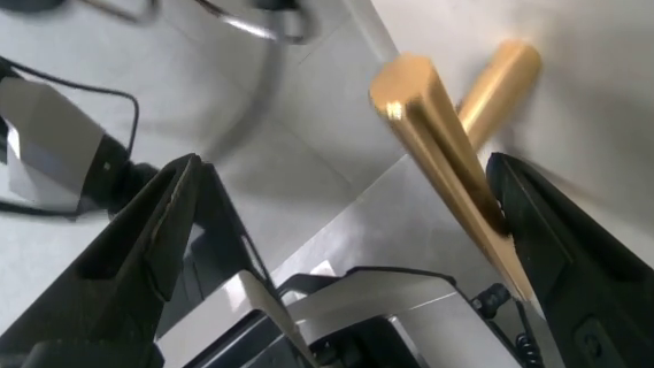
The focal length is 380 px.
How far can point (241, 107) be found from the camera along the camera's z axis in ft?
1.994

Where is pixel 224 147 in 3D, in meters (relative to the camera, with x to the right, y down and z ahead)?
(-0.176, -0.062, 0.639)

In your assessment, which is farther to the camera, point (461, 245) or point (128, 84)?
point (461, 245)

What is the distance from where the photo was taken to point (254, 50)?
553mm

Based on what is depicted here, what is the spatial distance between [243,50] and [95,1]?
19.1 centimetres

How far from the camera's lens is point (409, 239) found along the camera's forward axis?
77.1 centimetres

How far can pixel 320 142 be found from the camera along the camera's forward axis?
2.355ft

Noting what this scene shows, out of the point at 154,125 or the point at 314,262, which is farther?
the point at 314,262

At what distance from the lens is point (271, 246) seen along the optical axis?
2.732 feet

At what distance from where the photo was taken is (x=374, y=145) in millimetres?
788

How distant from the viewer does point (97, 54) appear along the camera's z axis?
1.575 feet

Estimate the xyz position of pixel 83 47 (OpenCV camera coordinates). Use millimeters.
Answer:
(-316, -177, 471)

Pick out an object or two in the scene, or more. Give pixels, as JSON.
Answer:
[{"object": "handle", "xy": [446, 166]}]

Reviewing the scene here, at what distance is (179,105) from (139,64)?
0.261 feet

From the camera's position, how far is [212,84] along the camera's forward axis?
1.851ft

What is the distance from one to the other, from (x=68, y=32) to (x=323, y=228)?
60.6 centimetres

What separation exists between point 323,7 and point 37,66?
0.393 metres
